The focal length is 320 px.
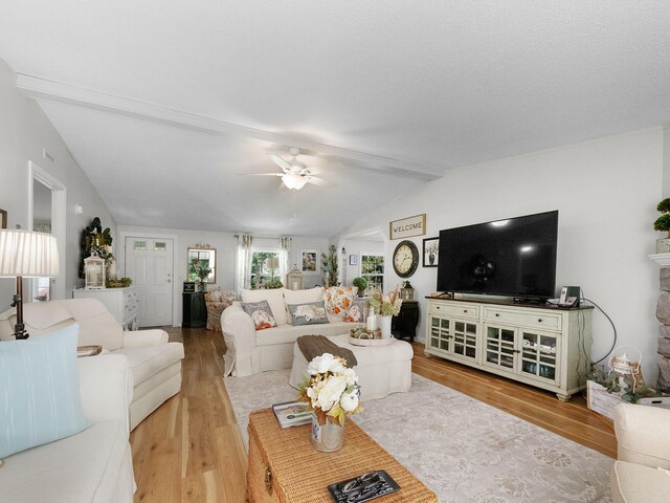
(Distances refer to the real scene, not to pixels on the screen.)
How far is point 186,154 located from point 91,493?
12.5ft

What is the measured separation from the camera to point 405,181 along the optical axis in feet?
17.7

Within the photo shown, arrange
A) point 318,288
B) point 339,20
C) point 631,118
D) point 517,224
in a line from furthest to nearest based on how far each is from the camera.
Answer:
point 318,288 > point 517,224 > point 631,118 > point 339,20

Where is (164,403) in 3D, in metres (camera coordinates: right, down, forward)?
(-1.50, 1.35, 2.79)

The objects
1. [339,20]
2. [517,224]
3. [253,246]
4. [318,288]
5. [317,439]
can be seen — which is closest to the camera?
[317,439]

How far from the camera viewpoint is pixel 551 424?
250 centimetres

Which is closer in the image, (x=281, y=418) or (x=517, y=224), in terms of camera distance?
(x=281, y=418)

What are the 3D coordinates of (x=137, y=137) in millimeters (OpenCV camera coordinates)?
(-2270, -1307, 3625)

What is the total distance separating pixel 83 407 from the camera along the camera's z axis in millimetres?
1499

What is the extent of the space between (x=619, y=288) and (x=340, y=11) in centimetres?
349

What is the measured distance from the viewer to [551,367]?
10.1 ft

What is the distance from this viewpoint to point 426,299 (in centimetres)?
473

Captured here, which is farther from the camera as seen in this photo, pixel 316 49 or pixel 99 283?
pixel 99 283

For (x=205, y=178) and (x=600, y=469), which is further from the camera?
(x=205, y=178)

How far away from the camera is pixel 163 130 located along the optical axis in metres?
3.51

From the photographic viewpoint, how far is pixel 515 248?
3.52 m

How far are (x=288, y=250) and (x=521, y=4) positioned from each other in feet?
23.4

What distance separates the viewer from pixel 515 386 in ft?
11.0

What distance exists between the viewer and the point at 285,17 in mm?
1786

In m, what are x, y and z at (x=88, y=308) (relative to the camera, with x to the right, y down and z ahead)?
(-2.17, 0.50, 2.77)

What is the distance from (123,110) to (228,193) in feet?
8.36

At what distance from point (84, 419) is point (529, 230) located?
12.8 ft

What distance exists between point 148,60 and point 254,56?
0.77 m
